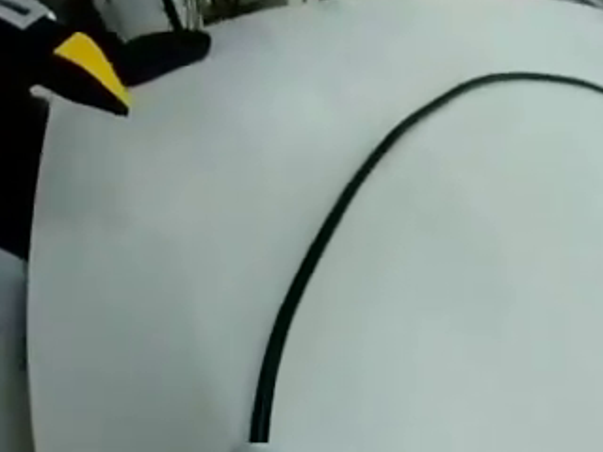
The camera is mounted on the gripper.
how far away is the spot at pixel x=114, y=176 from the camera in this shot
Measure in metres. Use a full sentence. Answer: The camera sees the spot at pixel x=114, y=176 at a depth of 0.243 m.
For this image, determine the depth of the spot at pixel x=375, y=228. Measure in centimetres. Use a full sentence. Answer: From where the picture was taken, the spot at pixel x=375, y=228 is about 19.1 cm away.
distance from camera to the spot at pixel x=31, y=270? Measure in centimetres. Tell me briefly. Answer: The depth of the spot at pixel x=31, y=270 is 19.7 cm.
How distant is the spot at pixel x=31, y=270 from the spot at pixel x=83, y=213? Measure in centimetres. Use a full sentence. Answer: Measured point to point, the spot at pixel x=83, y=213 and the spot at pixel x=31, y=270 are 4.8 cm apart.
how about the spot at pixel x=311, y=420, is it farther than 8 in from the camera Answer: No
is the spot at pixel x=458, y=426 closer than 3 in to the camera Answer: No
